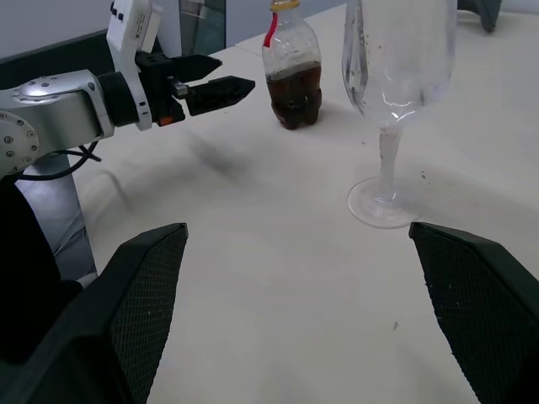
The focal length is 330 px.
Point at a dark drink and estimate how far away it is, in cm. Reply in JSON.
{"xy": [295, 86], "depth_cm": 38.1}
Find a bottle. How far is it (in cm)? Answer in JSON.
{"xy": [290, 50], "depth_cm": 35.3}
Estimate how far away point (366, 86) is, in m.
0.207
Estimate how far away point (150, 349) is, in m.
0.072
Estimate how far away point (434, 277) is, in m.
0.091
